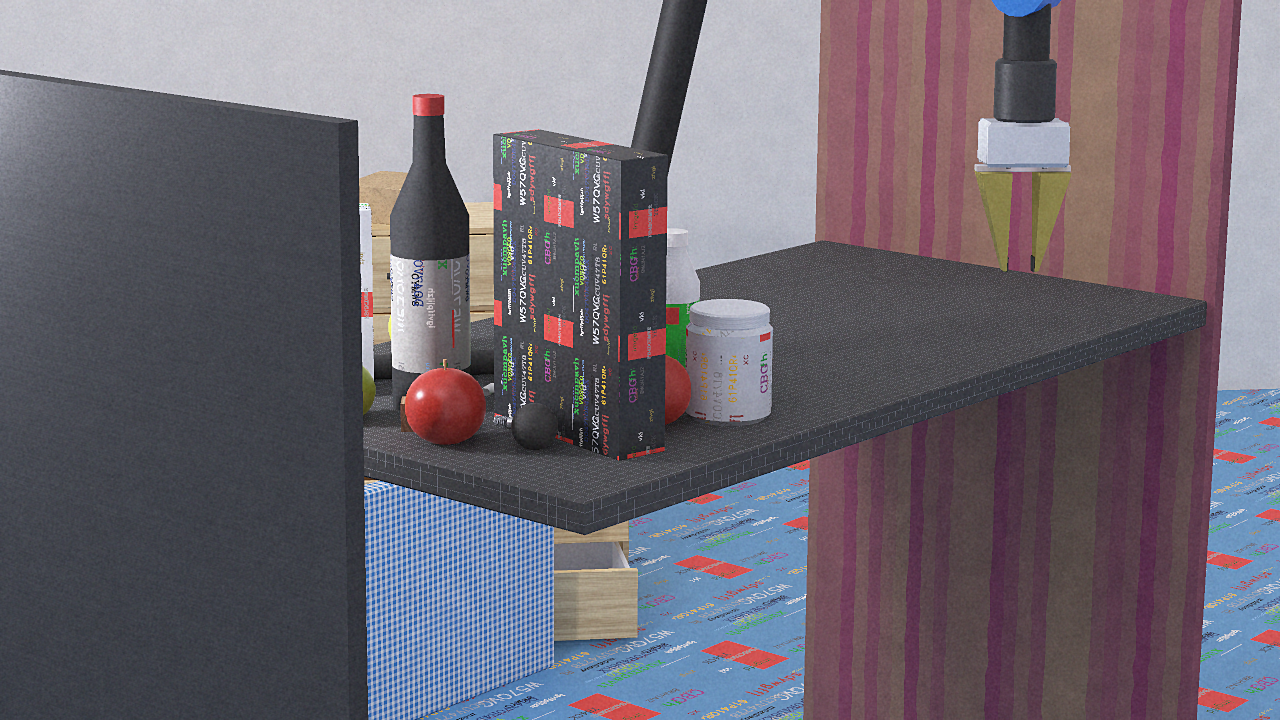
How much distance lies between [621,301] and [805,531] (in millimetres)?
2782

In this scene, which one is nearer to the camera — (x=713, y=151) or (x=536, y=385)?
(x=536, y=385)

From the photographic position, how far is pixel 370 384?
242.7cm

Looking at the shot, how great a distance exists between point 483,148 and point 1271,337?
1.94 metres

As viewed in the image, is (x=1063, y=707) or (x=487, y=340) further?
(x=1063, y=707)

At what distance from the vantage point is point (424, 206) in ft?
7.97

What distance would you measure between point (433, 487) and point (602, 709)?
183.6cm

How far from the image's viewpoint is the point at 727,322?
241.0cm

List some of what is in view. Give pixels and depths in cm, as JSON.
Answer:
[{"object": "box", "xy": [581, 288], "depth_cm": 232.2}, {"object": "jar", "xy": [729, 362], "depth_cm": 241.6}]

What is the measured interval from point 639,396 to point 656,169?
8.08 inches

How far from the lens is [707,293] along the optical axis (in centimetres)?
302.2

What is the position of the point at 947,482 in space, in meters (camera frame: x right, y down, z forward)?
(0.392, 0.156, 3.290)

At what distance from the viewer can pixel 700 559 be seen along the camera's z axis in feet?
15.87

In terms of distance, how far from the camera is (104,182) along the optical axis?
2076mm

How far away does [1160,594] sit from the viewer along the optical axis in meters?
3.11

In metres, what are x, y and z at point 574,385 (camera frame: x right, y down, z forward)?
(-0.060, 0.023, 2.351)

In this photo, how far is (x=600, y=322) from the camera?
230.7 centimetres

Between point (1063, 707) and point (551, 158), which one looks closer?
point (551, 158)
